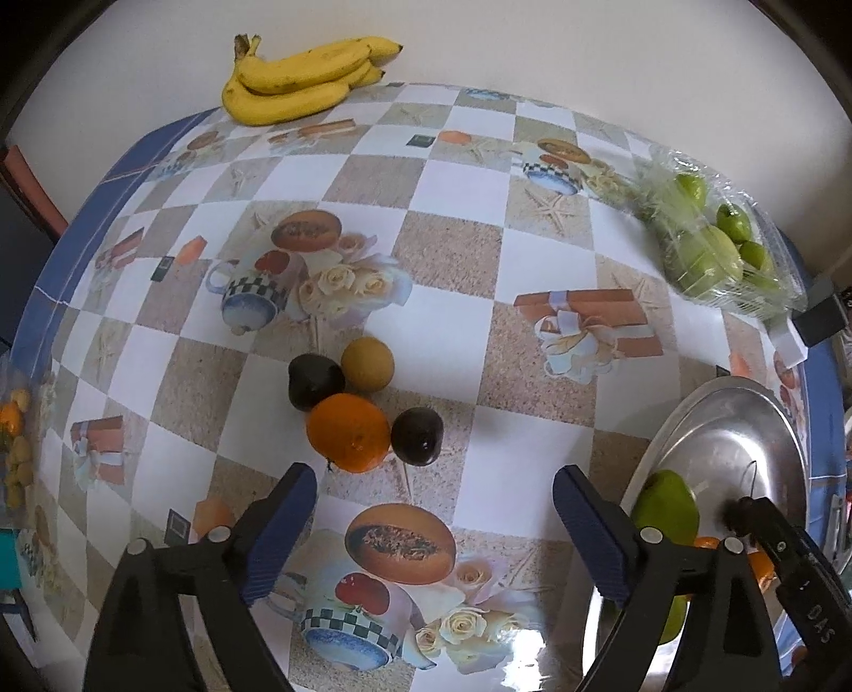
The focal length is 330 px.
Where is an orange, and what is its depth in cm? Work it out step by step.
Location: (347, 428)
Endpoints: (314, 406), (384, 456)
Size in pixels = sqrt((384 - 314)^2 + (456 - 406)^2) = 86 px
True size: about 3.6 cm
Depth = focal length * true size / size in pixels = 330 * 3.6 / 86 = 13.8 cm
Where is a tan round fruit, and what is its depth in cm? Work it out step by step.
Location: (368, 361)
Endpoints: (346, 347), (390, 381)
Size in pixels = sqrt((390 - 346)^2 + (381 - 347)^2) = 56 px
True size: about 2.6 cm
Depth = focal length * true size / size in pixels = 330 * 2.6 / 56 = 15.3 cm
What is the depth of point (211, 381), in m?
0.16
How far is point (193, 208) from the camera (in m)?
0.21
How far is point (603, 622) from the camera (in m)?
0.12
